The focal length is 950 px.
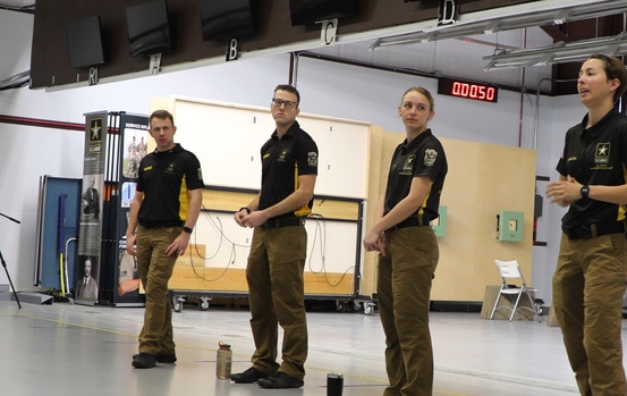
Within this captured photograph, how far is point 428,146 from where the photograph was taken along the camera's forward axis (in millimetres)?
4872

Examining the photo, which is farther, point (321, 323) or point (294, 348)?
point (321, 323)

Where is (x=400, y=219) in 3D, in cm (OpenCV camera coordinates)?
(44, 11, 476)

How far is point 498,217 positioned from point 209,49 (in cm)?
1001

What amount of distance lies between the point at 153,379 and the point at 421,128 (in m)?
2.28

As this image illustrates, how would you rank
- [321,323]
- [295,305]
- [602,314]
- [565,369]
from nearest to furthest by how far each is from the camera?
[602,314] < [295,305] < [565,369] < [321,323]

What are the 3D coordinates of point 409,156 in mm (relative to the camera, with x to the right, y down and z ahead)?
(498, -216, 4909)

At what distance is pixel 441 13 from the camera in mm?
6170

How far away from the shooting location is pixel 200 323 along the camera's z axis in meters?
11.2

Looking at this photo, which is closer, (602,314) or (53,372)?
(602,314)

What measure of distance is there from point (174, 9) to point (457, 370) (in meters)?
4.03

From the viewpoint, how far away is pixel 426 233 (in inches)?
190

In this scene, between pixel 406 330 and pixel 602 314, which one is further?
pixel 406 330

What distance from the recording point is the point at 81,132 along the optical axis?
15089mm

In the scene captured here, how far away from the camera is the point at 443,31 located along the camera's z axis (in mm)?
13279

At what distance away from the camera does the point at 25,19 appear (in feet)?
48.0

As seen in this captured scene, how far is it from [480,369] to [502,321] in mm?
7853

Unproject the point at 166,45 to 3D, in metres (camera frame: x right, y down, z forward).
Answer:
(-1.31, -1.35, 8.54)

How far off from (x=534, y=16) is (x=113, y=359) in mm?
6783

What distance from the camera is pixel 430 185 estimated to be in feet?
15.7

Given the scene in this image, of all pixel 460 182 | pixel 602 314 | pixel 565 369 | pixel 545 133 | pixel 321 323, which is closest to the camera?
pixel 602 314

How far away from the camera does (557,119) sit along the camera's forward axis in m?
20.8

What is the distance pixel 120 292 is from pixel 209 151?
7.76ft
